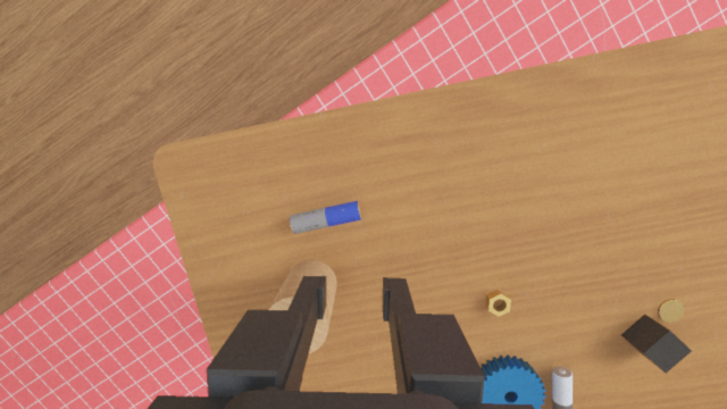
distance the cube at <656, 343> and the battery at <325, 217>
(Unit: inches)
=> 10.0
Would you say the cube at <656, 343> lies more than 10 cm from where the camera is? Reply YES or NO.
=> YES
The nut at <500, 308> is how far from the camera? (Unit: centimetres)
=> 27.9
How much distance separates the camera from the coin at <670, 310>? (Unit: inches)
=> 11.1
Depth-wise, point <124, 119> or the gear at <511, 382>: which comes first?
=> gear at <511, 382>
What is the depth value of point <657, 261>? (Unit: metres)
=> 0.275
